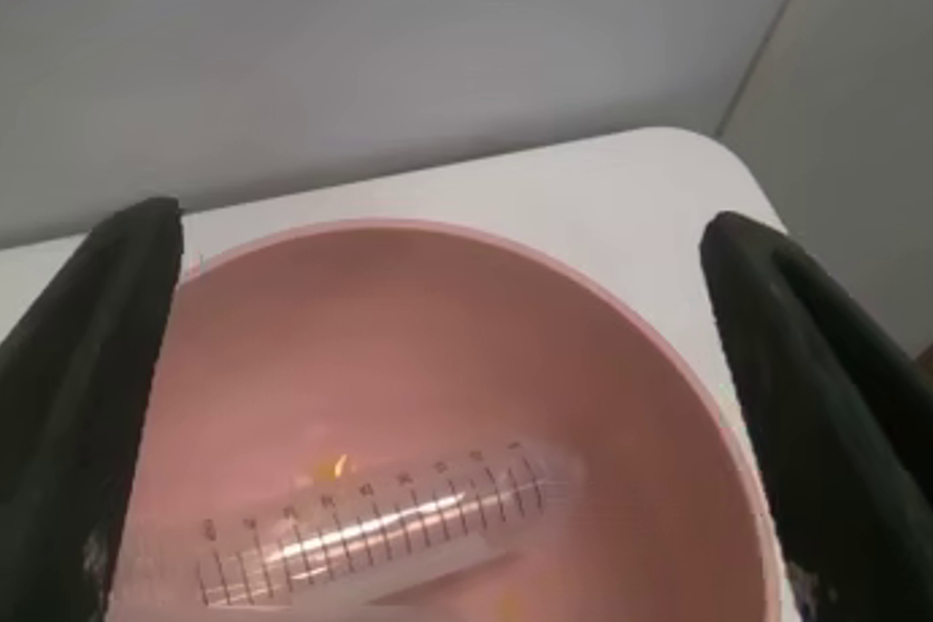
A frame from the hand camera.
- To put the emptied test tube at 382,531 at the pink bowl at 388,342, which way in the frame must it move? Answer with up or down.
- up
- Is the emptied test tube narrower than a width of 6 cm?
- yes
